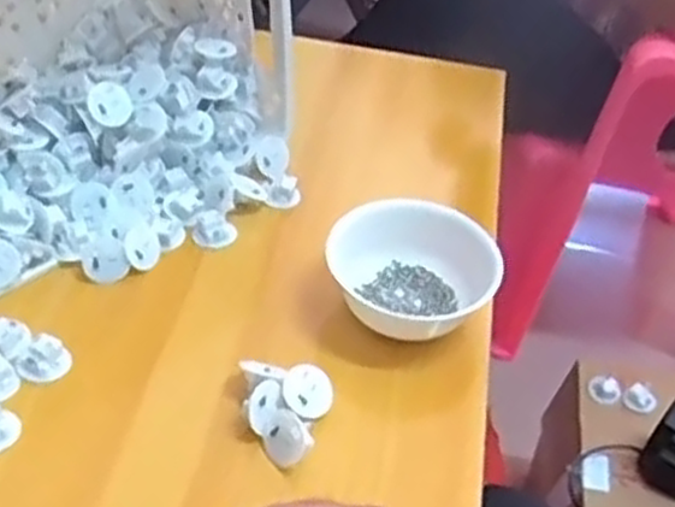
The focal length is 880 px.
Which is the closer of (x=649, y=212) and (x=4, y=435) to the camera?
(x=4, y=435)

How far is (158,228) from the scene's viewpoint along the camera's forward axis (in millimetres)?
638

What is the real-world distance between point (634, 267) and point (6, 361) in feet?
3.874

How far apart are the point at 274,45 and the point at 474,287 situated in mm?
250

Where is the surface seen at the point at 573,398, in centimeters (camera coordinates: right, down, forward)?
(25.0, 15.3, 93.7)

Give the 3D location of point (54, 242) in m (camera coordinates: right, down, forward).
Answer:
(-0.196, -0.007, 0.612)

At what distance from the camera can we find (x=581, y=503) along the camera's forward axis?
2.728ft

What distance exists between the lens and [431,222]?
61.9 cm

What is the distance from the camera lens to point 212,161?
69.4 cm

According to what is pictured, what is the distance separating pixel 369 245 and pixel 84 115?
226 millimetres

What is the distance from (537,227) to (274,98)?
0.522 m

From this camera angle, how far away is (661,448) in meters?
0.826

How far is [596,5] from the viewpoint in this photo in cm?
103.0

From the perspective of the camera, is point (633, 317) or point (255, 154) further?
point (633, 317)

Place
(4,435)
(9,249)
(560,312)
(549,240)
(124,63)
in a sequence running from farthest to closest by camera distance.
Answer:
(560,312)
(549,240)
(124,63)
(9,249)
(4,435)

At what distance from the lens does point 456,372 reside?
586 millimetres

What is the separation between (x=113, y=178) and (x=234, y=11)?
0.553 ft

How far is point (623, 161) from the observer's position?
1031 millimetres

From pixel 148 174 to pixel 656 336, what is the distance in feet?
3.456

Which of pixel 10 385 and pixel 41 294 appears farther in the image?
pixel 41 294

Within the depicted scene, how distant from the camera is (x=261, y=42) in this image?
0.705 metres

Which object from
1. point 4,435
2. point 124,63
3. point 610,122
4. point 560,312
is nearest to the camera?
point 4,435

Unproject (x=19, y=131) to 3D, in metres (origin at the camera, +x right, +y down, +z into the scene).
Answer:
(-0.223, -0.085, 0.622)
